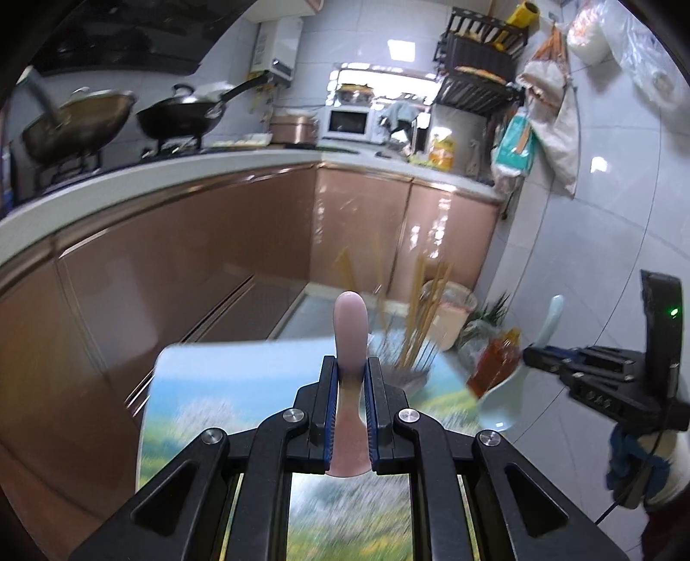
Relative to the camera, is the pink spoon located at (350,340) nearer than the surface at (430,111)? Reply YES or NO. YES.
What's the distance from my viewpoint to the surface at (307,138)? ~140.2 centimeters.
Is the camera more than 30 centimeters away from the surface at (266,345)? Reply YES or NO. YES.
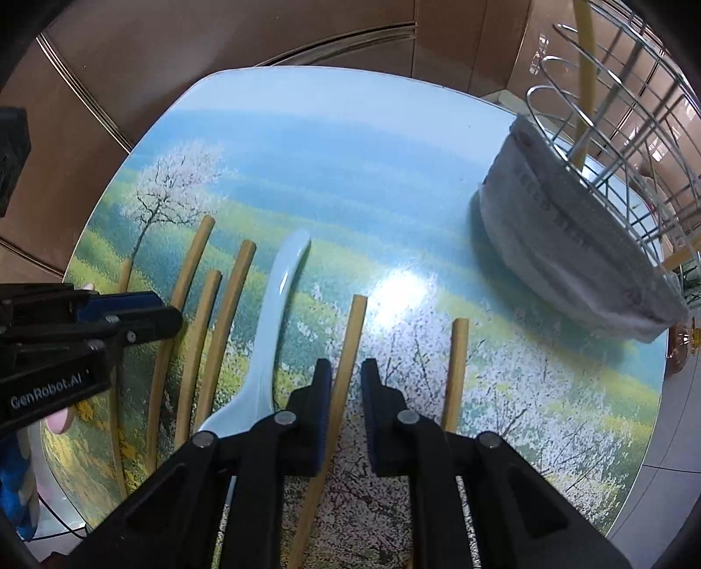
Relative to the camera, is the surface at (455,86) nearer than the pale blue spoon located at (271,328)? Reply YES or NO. NO.
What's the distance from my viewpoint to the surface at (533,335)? ~12.4 centimeters.
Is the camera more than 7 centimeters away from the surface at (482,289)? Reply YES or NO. YES.
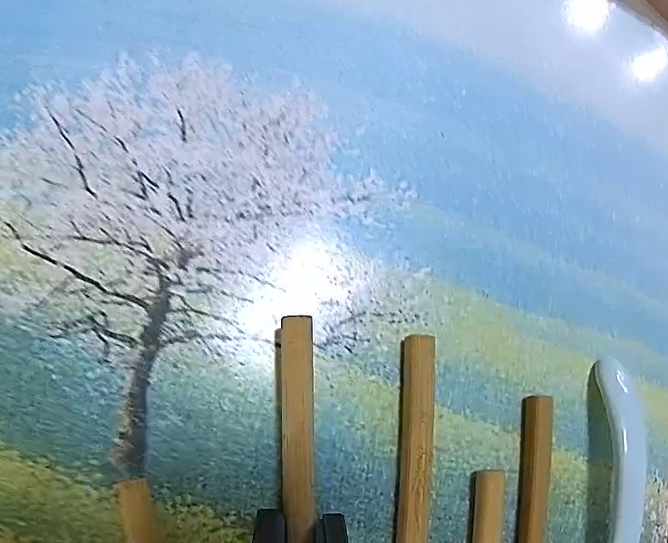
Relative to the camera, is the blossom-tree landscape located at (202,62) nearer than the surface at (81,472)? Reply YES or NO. NO.
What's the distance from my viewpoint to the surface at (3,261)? ~12.3 centimeters.
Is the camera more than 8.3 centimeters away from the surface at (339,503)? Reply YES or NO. YES.
